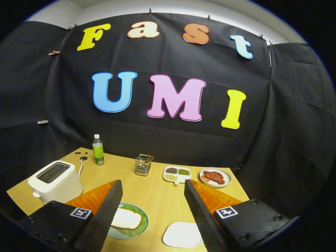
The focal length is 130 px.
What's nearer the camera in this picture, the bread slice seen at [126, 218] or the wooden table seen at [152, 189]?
The bread slice is the nearer one.
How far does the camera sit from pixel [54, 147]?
It's 836mm away.
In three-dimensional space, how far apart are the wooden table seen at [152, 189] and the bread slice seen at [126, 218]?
They're about 245mm apart.
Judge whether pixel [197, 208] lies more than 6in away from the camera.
No.
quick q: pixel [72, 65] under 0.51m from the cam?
No.
